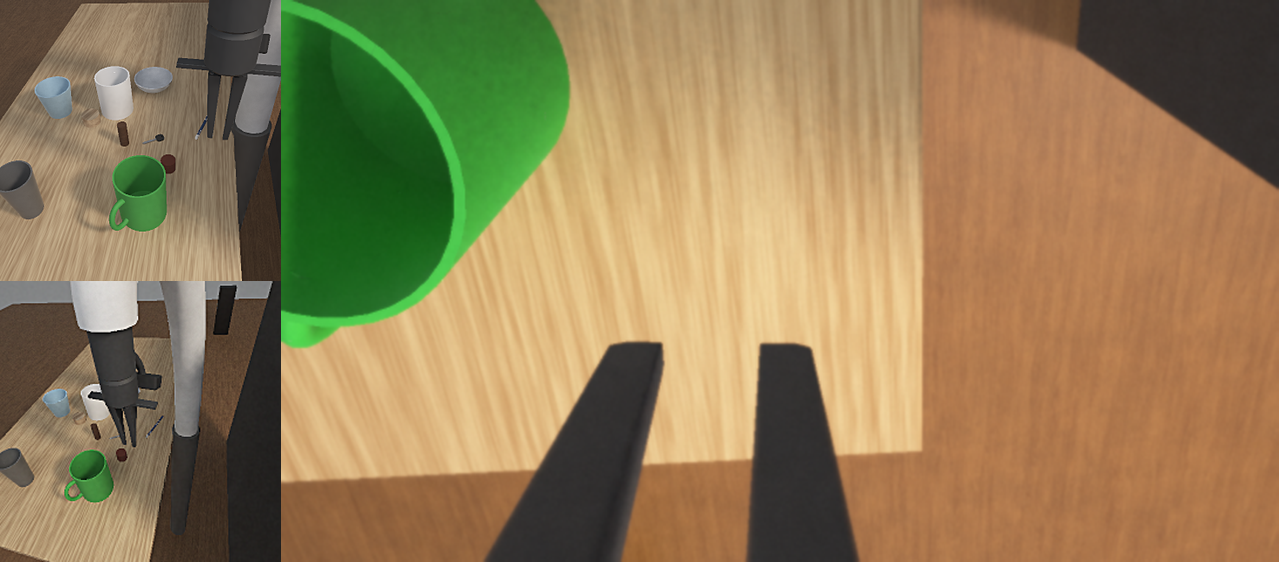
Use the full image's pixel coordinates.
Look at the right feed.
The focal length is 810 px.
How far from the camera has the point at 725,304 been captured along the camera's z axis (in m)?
0.350

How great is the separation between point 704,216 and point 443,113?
5.47 inches

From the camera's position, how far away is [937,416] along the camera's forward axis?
1.415 m

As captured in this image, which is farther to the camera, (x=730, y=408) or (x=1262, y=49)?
(x=1262, y=49)

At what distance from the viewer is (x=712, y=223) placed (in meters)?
0.333

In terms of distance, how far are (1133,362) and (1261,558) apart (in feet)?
1.809

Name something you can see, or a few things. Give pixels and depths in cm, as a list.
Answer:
- mug (387, 151): 31.7 cm

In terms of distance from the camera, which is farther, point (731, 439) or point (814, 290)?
point (731, 439)

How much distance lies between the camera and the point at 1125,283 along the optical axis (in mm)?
1288

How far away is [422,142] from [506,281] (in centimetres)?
6.7

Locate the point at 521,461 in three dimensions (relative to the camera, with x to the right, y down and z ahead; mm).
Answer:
(-125, 87, 393)

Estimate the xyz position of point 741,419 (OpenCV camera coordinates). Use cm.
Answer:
(-1.8, 6.4, 37.8)

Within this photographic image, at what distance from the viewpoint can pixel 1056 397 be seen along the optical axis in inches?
54.79

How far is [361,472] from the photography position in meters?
0.398

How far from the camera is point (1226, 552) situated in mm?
1548

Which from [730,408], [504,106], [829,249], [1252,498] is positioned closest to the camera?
[504,106]

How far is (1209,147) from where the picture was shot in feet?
3.880

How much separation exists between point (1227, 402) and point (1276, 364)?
0.322 feet
